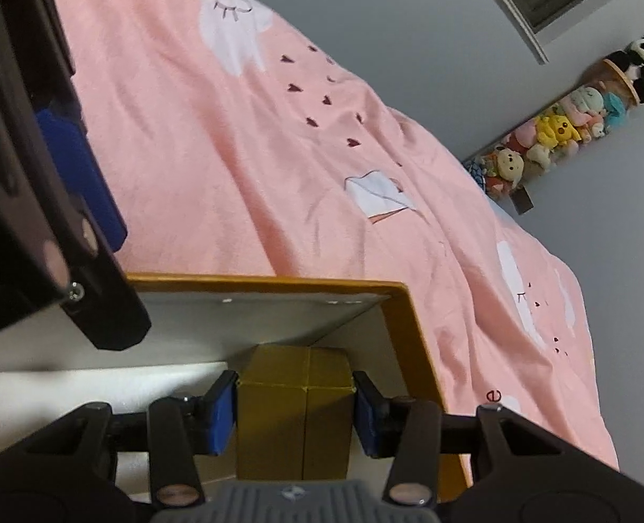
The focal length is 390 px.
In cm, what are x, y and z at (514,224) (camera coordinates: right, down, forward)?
(37.0, -7.5, 69.7)

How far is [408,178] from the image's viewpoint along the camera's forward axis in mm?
377

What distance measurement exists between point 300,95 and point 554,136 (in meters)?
1.640

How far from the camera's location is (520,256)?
0.613 meters

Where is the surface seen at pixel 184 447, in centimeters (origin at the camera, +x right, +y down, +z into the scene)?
(-2.7, 3.7, 6.9)

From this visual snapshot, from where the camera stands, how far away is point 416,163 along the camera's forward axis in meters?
0.410

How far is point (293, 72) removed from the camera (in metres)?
0.366

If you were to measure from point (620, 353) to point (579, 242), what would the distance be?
1.745ft

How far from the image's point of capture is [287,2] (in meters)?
1.058

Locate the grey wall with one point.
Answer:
[407, 26]

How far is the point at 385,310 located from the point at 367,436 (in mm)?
72

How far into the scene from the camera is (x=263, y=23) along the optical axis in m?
0.345

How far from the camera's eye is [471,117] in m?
1.651

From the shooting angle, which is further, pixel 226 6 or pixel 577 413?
pixel 577 413

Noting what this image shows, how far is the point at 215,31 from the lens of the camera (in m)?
0.247

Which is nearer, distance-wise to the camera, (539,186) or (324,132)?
(324,132)

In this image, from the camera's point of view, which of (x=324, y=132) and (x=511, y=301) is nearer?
(x=324, y=132)

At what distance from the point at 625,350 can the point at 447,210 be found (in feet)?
4.930
